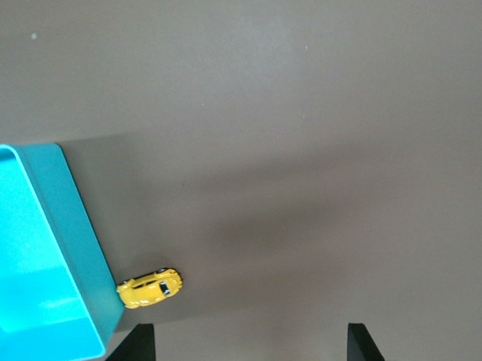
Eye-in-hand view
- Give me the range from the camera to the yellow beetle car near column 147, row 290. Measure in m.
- 0.542 m
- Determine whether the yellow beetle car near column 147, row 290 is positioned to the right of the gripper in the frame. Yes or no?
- No
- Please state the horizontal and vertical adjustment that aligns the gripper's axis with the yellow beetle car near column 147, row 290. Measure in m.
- Left by 0.199 m, down by 0.111 m
